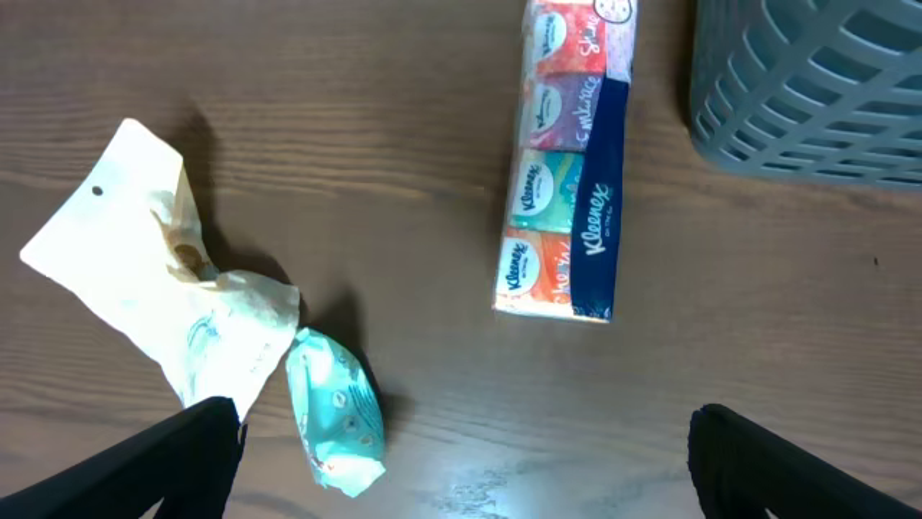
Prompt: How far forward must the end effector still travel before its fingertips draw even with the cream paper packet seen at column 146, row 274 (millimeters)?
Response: Around 236mm

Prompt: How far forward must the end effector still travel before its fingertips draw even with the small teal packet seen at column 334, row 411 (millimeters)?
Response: Around 168mm

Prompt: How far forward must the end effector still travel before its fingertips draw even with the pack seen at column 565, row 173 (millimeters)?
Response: Around 220mm

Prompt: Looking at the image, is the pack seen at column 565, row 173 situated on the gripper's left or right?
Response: Right

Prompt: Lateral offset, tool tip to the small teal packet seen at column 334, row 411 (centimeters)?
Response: Left 8.7cm

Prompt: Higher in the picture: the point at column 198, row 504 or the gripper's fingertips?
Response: The gripper's fingertips

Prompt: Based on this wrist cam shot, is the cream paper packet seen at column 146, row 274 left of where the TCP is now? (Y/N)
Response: Y

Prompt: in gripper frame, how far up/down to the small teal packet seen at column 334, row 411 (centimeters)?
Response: Down 16.0cm

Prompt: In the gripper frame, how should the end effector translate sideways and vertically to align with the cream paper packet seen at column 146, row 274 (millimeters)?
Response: Left 238mm, down 91mm

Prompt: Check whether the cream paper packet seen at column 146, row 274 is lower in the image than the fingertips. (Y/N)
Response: N

